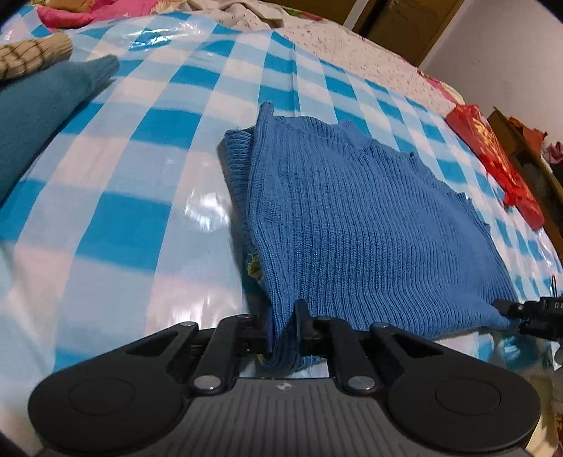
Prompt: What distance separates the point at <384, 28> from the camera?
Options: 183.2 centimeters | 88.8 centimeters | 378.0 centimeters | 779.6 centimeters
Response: 183.2 centimeters

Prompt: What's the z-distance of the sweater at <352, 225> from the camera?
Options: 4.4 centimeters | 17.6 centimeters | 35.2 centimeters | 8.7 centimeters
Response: 17.6 centimeters

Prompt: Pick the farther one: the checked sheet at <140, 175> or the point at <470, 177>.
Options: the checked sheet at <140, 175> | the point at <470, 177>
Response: the point at <470, 177>

